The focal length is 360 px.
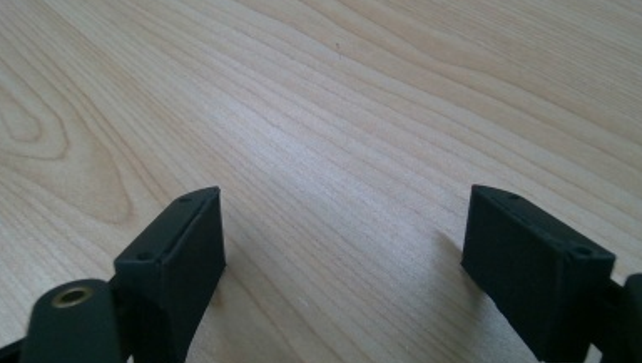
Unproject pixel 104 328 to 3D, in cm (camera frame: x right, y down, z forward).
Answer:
(-3.1, 2.1, 5.1)

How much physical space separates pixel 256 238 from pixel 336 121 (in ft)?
0.169

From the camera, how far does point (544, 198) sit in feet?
0.384

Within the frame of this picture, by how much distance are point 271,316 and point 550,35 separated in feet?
0.529

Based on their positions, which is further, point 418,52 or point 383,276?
point 418,52

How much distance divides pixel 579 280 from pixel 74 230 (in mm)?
127

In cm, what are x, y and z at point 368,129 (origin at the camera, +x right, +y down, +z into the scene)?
(1.7, -1.8, 13.0)

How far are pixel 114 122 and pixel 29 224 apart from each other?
0.140 feet

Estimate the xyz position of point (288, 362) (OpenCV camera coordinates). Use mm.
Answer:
(-8, 46, 91)

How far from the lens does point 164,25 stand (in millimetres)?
157

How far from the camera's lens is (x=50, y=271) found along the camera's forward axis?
0.333 feet

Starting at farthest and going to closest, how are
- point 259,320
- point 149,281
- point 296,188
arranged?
point 296,188 → point 259,320 → point 149,281

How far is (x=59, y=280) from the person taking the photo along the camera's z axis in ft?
0.328

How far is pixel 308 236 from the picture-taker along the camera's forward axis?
0.109m

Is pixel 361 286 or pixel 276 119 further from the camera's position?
pixel 276 119

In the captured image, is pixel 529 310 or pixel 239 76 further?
pixel 239 76

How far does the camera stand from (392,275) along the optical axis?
10.3 cm

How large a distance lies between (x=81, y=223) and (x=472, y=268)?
0.382ft

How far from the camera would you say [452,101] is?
137mm

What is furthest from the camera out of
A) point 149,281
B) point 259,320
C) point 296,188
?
point 296,188

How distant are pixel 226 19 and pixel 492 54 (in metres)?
0.114

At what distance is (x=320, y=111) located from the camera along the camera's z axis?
134 millimetres

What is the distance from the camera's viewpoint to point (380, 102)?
136mm
